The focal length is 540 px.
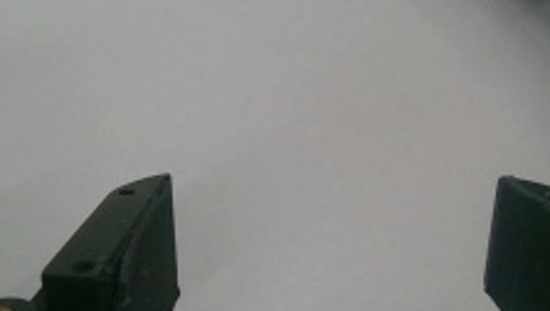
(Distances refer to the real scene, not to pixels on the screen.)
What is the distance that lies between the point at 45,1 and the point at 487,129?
21.1cm

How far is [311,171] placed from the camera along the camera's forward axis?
0.213 metres

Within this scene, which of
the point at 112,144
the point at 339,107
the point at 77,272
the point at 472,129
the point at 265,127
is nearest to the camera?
the point at 77,272

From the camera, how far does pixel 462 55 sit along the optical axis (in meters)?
0.303

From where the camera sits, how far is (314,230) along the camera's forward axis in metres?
0.197

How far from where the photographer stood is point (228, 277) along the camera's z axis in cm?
17.3

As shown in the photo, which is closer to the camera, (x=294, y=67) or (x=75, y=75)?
(x=75, y=75)

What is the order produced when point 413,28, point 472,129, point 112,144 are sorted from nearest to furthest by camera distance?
point 112,144, point 472,129, point 413,28

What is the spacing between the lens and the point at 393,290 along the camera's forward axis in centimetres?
19.6

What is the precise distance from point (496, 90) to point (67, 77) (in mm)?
223

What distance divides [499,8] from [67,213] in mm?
299

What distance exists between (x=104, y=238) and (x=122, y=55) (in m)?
0.142

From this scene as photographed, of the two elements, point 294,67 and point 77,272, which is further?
point 294,67

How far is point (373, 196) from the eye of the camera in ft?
0.718

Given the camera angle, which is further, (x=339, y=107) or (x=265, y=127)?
(x=339, y=107)

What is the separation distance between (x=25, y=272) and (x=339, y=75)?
159 millimetres

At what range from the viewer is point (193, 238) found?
176 millimetres

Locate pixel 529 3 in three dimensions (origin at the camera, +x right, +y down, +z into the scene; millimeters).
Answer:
(172, -102, 370)

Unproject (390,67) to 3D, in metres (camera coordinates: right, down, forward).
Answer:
(0.058, -0.043, 0.271)

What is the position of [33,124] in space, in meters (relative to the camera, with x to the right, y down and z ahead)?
(-0.079, -0.010, 0.177)

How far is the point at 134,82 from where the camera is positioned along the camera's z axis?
0.202 m

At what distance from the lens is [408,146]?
0.800 ft

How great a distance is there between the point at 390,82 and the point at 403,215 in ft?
0.246
